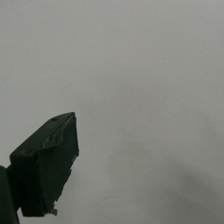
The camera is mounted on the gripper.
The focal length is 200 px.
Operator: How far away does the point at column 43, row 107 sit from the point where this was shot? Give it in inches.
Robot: approx. 5.9 inches
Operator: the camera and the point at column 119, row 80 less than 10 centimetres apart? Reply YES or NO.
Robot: NO
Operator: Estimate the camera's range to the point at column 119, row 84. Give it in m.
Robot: approx. 0.161 metres
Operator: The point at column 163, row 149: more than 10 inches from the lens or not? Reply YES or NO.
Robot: NO
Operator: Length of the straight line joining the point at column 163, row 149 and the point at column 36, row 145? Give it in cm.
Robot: approx. 8.5 centimetres
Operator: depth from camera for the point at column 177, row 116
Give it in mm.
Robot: approx. 144 millimetres
